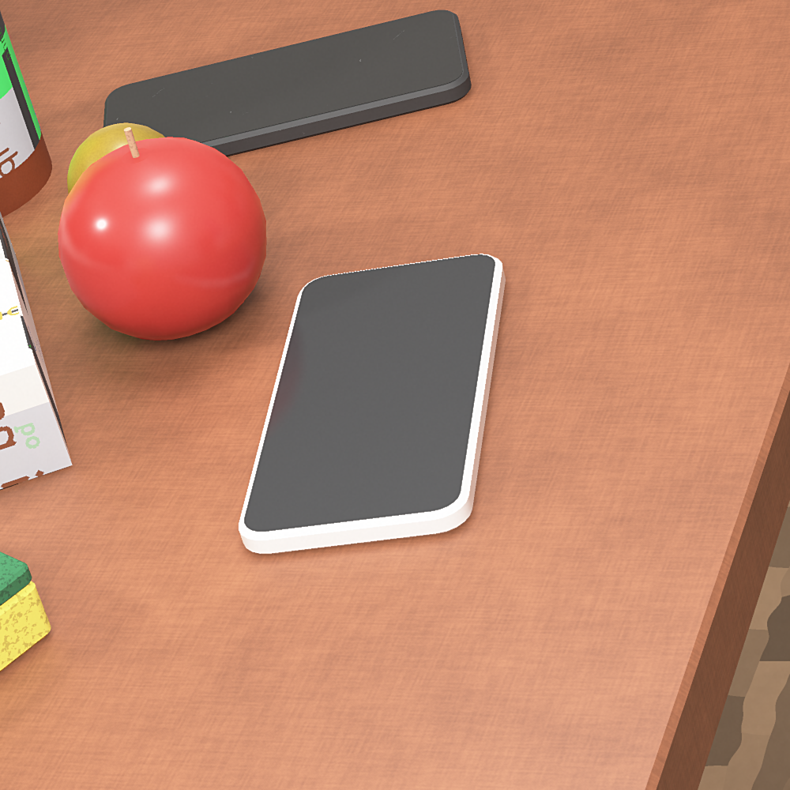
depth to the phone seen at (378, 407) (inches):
33.5
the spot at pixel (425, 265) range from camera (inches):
36.0
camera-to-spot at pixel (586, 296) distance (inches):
35.1
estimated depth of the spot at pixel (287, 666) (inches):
30.2
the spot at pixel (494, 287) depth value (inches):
35.2
